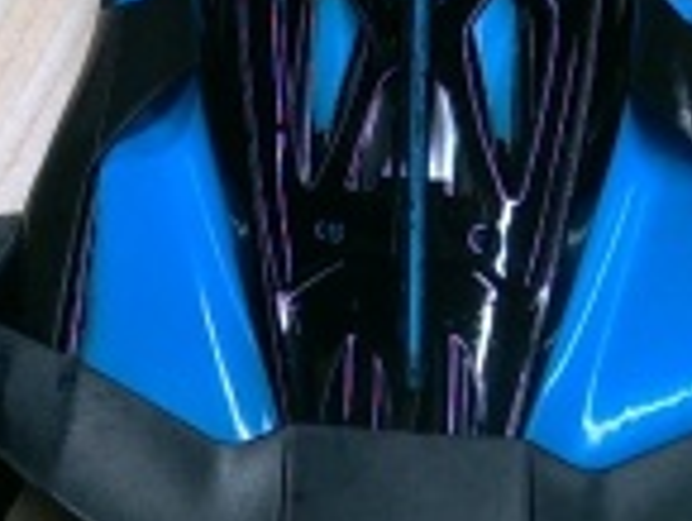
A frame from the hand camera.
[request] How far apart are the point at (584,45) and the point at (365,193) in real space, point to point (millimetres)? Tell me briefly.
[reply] The point at (584,45) and the point at (365,193) are 22 millimetres apart.
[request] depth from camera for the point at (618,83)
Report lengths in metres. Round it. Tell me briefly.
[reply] From the lens, the point at (618,83) is about 0.08 metres away.
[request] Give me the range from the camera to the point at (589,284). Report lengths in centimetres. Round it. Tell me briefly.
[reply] In this image, the depth of the point at (589,284) is roughly 8 centimetres.
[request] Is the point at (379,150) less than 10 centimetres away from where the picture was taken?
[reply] yes
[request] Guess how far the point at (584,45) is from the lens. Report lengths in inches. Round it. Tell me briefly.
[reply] The distance from the camera to the point at (584,45) is 3 inches.
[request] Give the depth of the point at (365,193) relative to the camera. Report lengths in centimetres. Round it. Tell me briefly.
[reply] The z-distance from the camera to the point at (365,193) is 8 centimetres.
